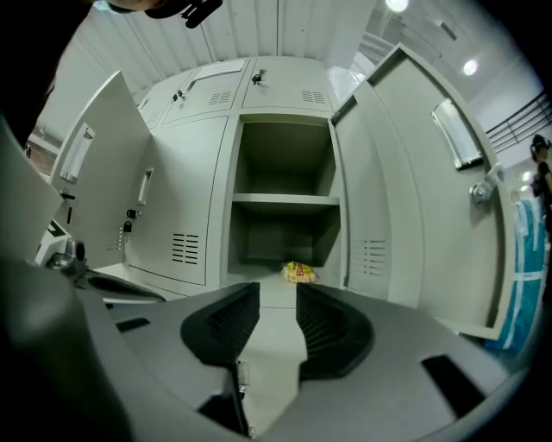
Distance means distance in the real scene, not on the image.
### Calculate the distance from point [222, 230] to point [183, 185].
14.6 centimeters

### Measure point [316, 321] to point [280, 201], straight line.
25.7 centimeters

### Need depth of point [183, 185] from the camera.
25.5 centimeters

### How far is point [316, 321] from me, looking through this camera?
7.5 centimeters

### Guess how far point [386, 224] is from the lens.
16.2 centimeters

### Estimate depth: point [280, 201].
30.6 centimeters

